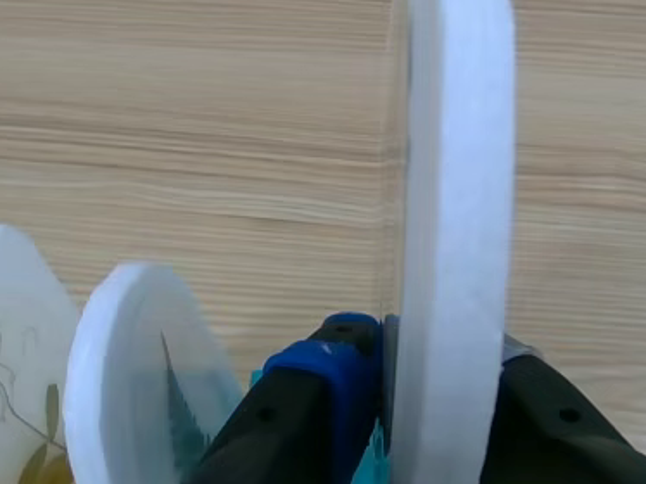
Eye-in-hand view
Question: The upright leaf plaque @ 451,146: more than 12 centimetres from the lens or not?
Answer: nope

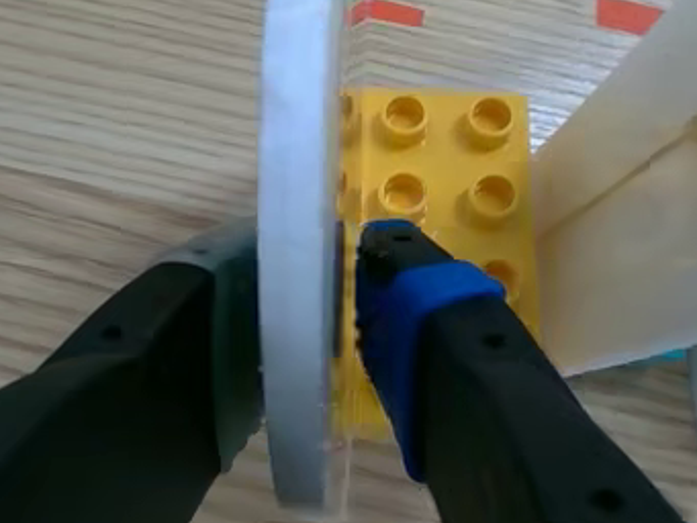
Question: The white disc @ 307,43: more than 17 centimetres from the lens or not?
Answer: nope

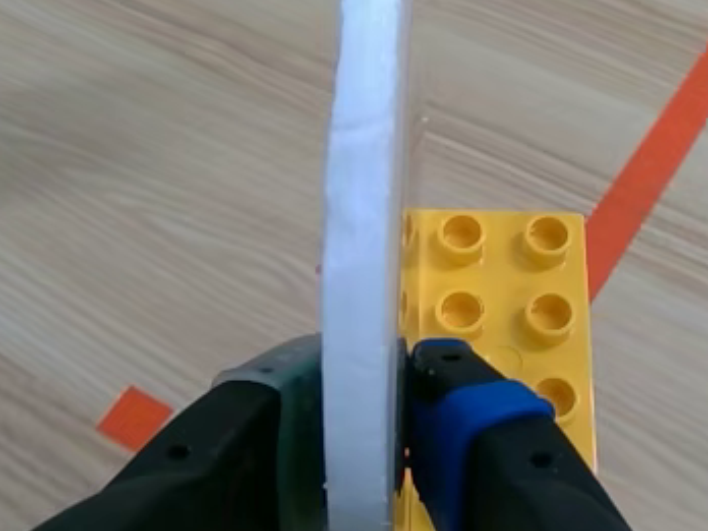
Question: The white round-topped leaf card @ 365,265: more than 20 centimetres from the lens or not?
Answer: nope

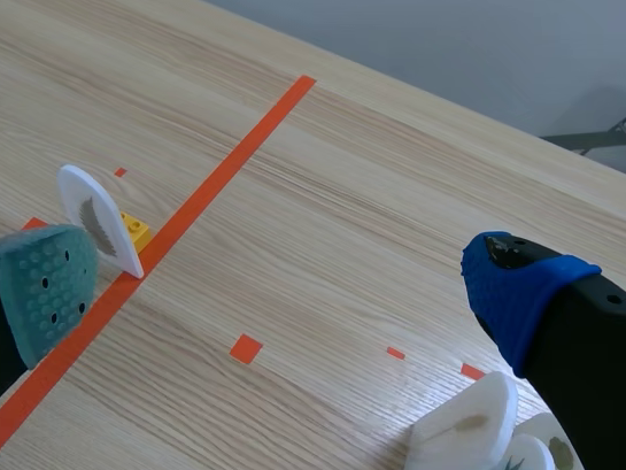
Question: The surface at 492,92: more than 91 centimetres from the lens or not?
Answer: yep

